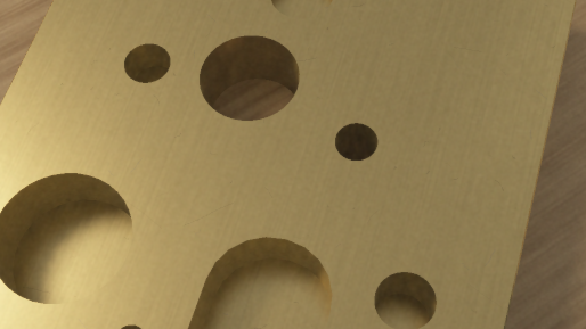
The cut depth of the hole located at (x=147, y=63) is 13mm.
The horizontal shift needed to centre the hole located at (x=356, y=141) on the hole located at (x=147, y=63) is 72mm.
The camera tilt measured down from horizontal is 62°.
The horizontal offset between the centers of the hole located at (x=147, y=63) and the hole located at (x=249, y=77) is 33mm.
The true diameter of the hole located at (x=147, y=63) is 15mm.
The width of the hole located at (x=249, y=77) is 32mm.
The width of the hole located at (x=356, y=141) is 13mm.
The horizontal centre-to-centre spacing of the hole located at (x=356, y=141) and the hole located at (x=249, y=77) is 41mm.
